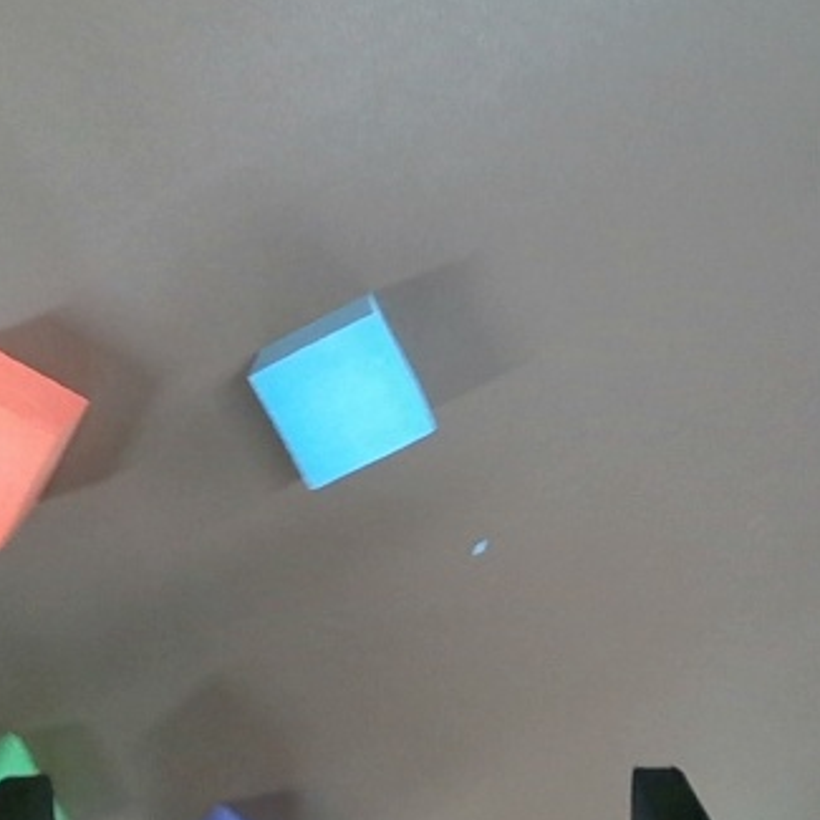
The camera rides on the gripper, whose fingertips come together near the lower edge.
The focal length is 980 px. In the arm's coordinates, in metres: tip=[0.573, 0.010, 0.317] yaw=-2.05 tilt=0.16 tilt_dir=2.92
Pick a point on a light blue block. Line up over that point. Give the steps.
Light blue block: at (339, 389)
Spot straight below the gripper: (351, 407)
Error right in the image ≈ -0.005 m
Error up in the image ≈ 0.008 m
Image right, in the arm's axes = (cos(yaw), sin(yaw)) = (cos(-2.05), sin(-2.05)) = (-0.461, -0.887)
Image up, in the arm's axes = (-sin(yaw), cos(yaw)) = (0.887, -0.461)
Move = error right × image right + error up × image up = -0.005 × (-0.461, -0.887) + 0.008 × (0.887, -0.461) = (0.009, 0.001) m
Goal = tip + move = (0.573, 0.010) + (0.009, 0.001) = (0.582, 0.011) m
Length of the move = √(0.009² + 0.001²) = 0.009 m
Lined up to begin with (within 0.02 m)? 0.009 < 0.02, so yes
